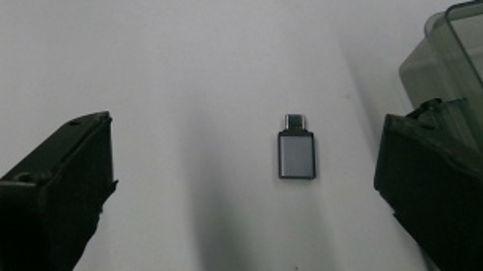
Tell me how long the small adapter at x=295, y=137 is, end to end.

Around 2.7 cm, longest side.

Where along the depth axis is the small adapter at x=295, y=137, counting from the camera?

Somewhere near 13.9 cm.

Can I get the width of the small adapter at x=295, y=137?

About 1.4 cm, judging by the image.

